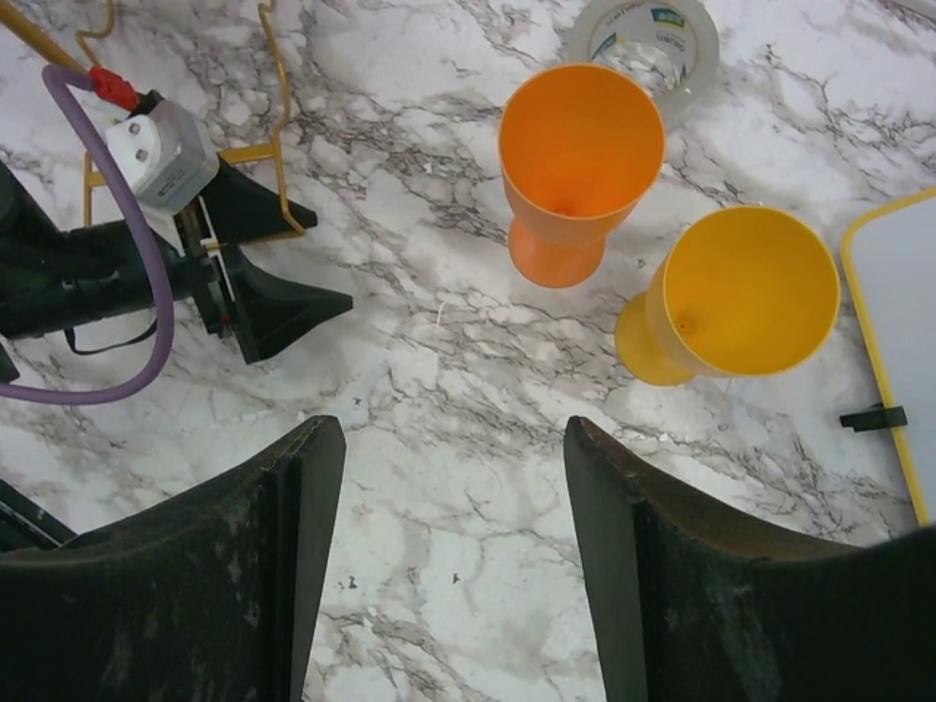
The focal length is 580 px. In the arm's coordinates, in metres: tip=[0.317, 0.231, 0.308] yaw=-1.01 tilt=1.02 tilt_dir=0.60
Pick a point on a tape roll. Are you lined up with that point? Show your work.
Tape roll: pixel (661, 43)
Going straight down, the gripper lands at: (491, 438)
Offset right in the image ≈ 0.142 m
Offset up in the image ≈ 0.309 m
Image right, in the arm's axes = (cos(yaw), sin(yaw)) = (cos(-1.01), sin(-1.01)) = (0.532, -0.847)
Image up, in the arm's axes = (-sin(yaw), cos(yaw)) = (0.847, 0.532)
Move = offset right × image right + offset up × image up = 0.142 × (0.532, -0.847) + 0.309 × (0.847, 0.532) = (0.337, 0.044) m
Goal = tip + move = (0.317, 0.231) + (0.337, 0.044) = (0.654, 0.275) m
Distance to move = √(0.337² + 0.044²) = 0.340 m
Lined up (within 0.02 m)? 0.340 ≥ 0.02, so no
